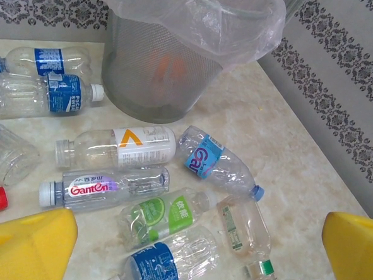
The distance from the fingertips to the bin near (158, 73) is 33.8cm.
